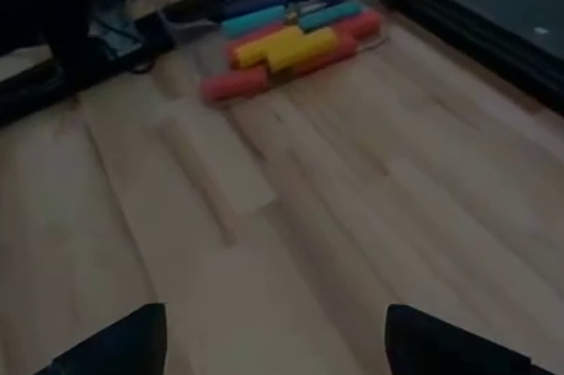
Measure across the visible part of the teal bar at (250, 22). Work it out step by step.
Actual span ≈ 7.3 cm
Edges: (224, 31), (283, 12)
Apparent span = √((283 - 224)² + (31 - 12)²) = 62 px
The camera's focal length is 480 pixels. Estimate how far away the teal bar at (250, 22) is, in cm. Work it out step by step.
Depth = focal length × actual span / apparent span = 480 × 7.3 / 62 = 56.5 cm
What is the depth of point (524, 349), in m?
0.311
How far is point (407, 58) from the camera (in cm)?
50.8
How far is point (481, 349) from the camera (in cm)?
8.2
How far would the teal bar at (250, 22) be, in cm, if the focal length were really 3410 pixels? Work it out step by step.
Depth = focal length × actual span / apparent span = 3410 × 7.3 / 62 = 401.5 cm
